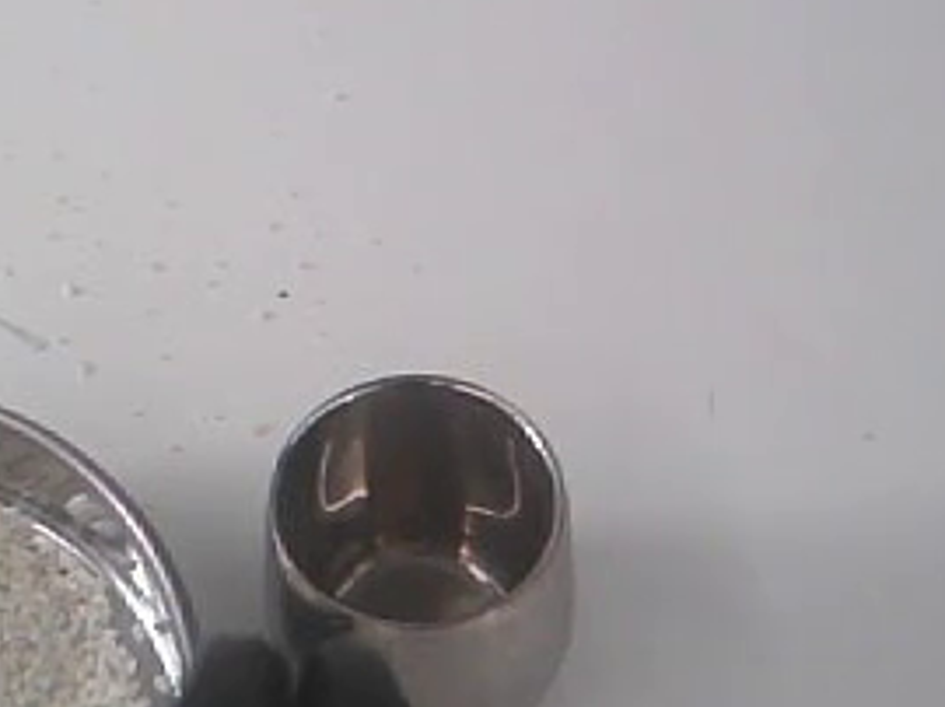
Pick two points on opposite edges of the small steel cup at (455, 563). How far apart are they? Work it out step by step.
Physical size ≈ 6.6 cm
Opposite edges: (271, 563), (568, 563)
Size in pixels = 568 - 271 = 297 px
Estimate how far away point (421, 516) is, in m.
0.44
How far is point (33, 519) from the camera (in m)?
0.47
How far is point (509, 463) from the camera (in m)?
0.40
